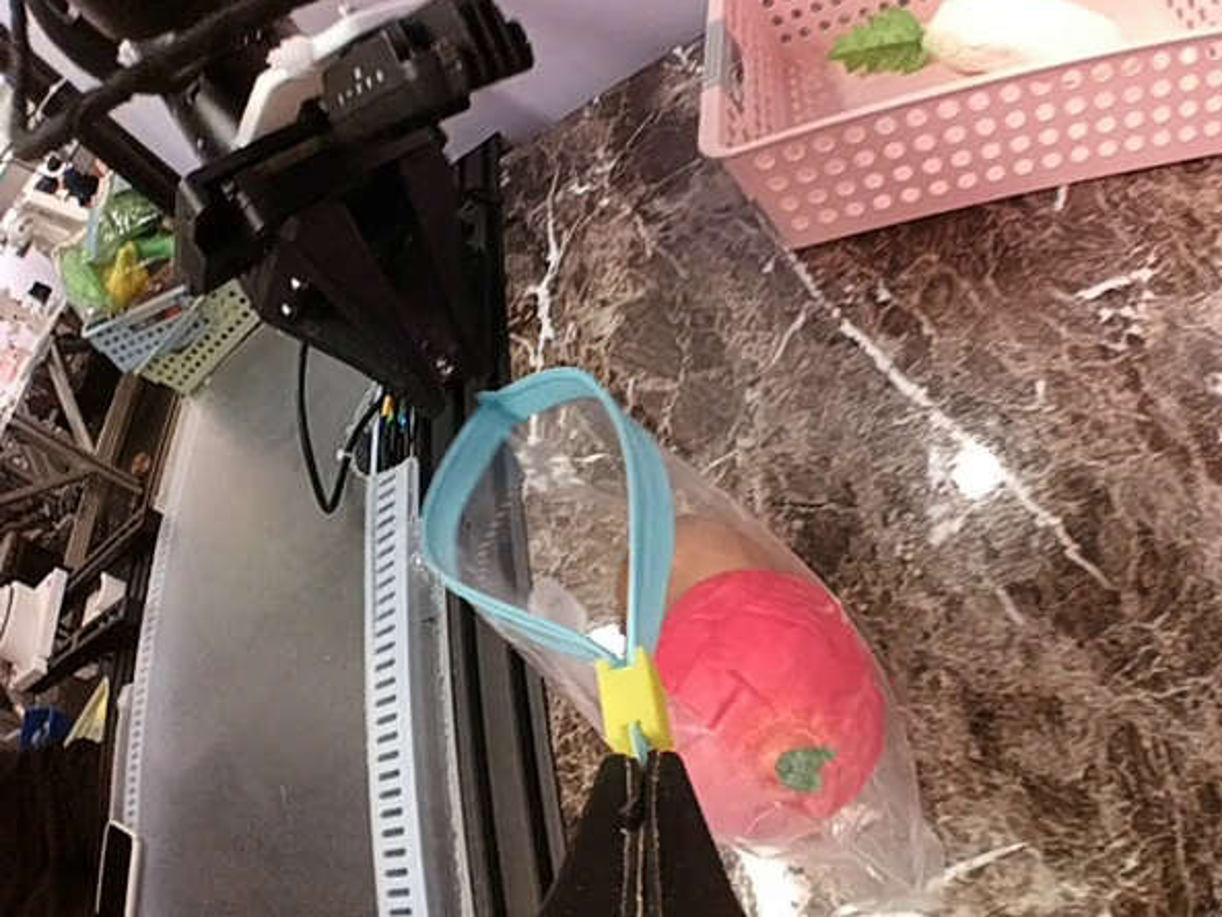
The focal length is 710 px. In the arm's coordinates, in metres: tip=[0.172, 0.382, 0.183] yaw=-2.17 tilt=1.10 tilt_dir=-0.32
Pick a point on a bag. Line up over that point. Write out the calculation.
Bag: pixel (771, 664)
Spot straight below the gripper: (776, 795)
Offset right in the image ≈ 0.003 m
Offset up in the image ≈ 0.029 m
Image right, in the arm's axes = (cos(yaw), sin(yaw)) = (cos(-2.17), sin(-2.17)) = (-0.564, -0.826)
Image up, in the arm's axes = (-sin(yaw), cos(yaw)) = (0.826, -0.564)
Move = offset right × image right + offset up × image up = 0.003 × (-0.564, -0.826) + 0.029 × (0.826, -0.564) = (0.022, -0.019) m
Target = tip + move = (0.172, 0.382) + (0.022, -0.019) = (0.194, 0.363) m
Length of the move = √(0.022² + (-0.019)²) = 0.029 m
Lined up before moving (within 0.02 m)? 0.029 ≥ 0.02, so no
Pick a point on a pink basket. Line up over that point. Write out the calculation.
Pink basket: pixel (839, 153)
Spot straight below the gripper: (776, 795)
Offset right in the image ≈ 0.043 m
Offset up in the image ≈ 0.261 m
Image right, in the arm's axes = (cos(yaw), sin(yaw)) = (cos(-2.17), sin(-2.17)) = (-0.564, -0.826)
Image up, in the arm's axes = (-sin(yaw), cos(yaw)) = (0.826, -0.564)
Move = offset right × image right + offset up × image up = 0.043 × (-0.564, -0.826) + 0.261 × (0.826, -0.564) = (0.191, -0.183) m
Target = tip + move = (0.172, 0.382) + (0.191, -0.183) = (0.363, 0.199) m
Length of the move = √(0.191² + (-0.183)²) = 0.265 m
Lined up before moving (within 0.02 m)? 0.265 ≥ 0.02, so no
